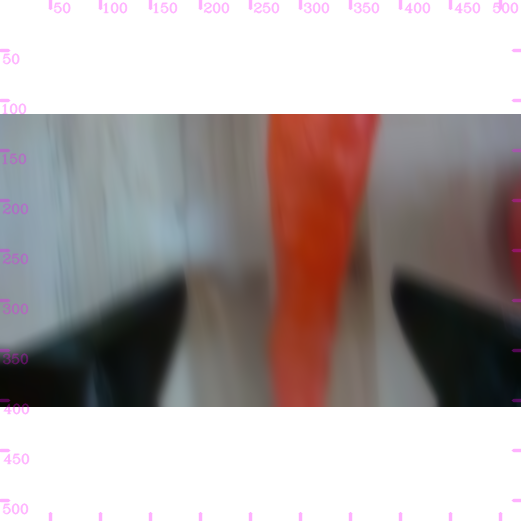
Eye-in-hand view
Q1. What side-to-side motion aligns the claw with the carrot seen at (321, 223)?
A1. 0.9 cm right

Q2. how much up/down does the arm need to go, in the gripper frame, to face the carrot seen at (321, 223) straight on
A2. 2.5 cm up

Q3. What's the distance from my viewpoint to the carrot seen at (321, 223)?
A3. 9.9 cm

